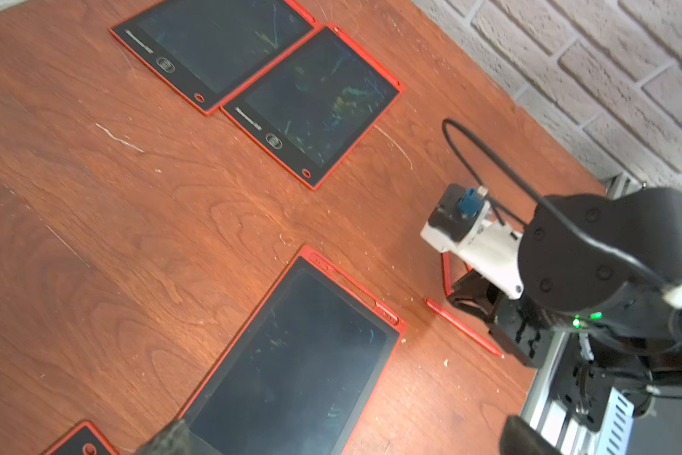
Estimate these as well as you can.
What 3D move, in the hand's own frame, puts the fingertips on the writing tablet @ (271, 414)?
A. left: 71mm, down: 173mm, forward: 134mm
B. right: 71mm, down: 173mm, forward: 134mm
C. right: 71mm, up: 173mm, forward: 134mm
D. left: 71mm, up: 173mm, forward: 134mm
A

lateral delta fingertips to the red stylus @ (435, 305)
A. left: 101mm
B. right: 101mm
B

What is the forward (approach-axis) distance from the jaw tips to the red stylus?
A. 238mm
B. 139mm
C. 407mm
A

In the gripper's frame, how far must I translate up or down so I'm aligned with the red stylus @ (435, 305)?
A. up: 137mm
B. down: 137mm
B

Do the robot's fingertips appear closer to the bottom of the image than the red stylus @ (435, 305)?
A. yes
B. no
A

